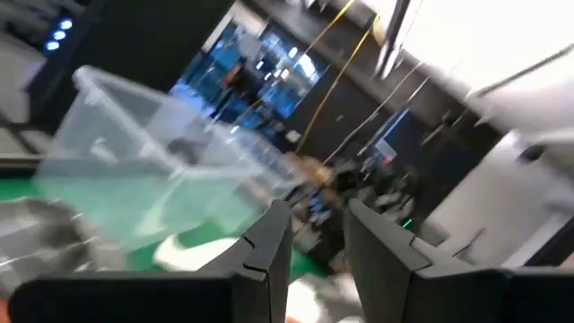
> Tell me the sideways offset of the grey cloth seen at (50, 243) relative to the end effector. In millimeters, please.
left 210 mm
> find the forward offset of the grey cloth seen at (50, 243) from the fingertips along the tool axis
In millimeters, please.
about 105 mm
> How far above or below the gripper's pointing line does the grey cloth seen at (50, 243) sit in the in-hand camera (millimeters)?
down 88 mm
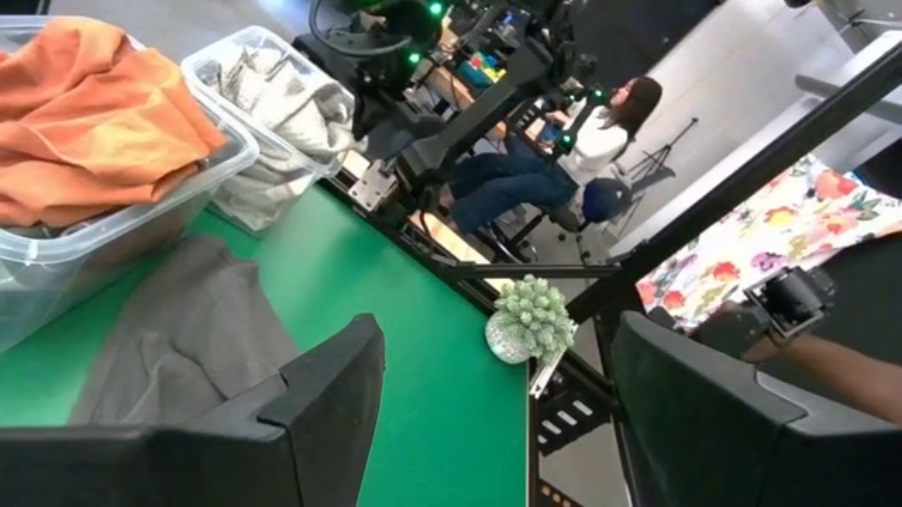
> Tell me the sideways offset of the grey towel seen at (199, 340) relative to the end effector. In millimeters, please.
left 265 mm
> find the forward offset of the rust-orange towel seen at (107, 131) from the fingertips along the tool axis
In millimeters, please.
about 252 mm
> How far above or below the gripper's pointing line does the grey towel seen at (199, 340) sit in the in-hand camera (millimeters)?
down 174 mm
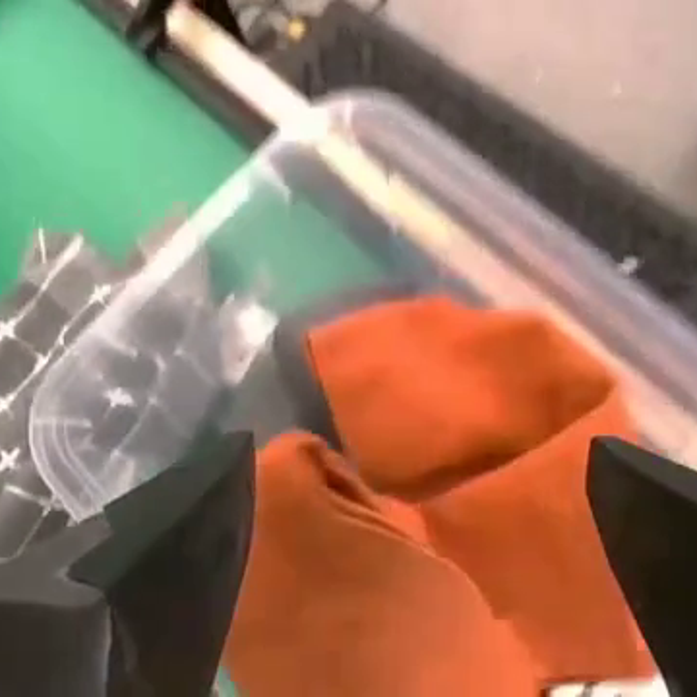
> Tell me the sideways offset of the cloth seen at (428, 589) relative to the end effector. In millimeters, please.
right 10 mm
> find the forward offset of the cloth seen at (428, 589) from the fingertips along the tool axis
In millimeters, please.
about 58 mm
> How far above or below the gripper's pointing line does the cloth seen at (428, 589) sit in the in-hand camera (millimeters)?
down 80 mm
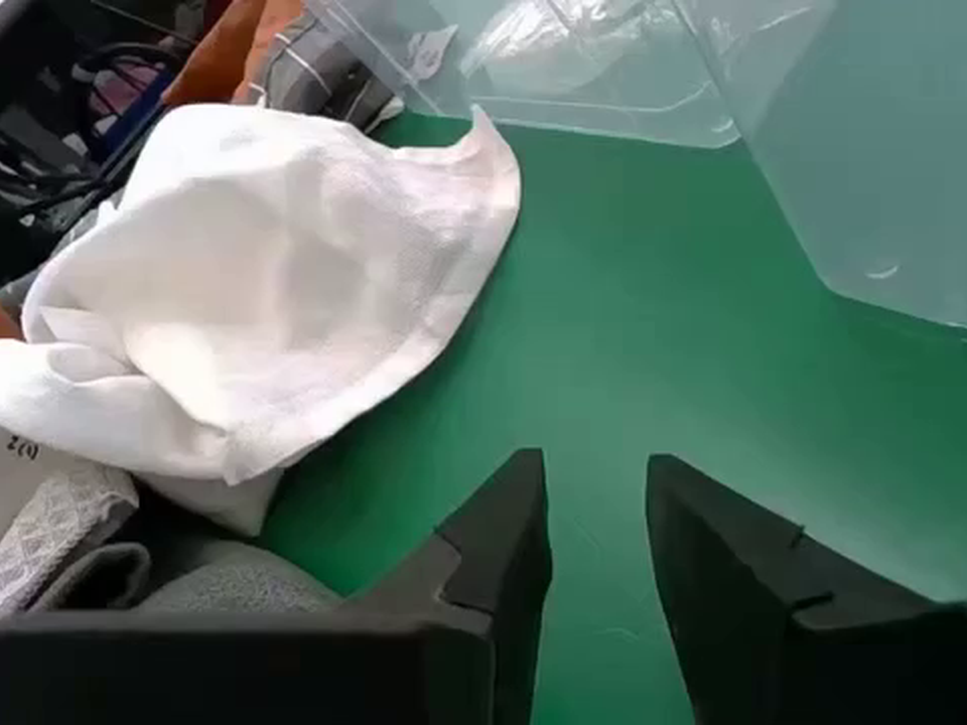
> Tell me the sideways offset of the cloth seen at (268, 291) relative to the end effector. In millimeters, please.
left 106 mm
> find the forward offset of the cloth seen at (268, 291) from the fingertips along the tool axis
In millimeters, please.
about 137 mm
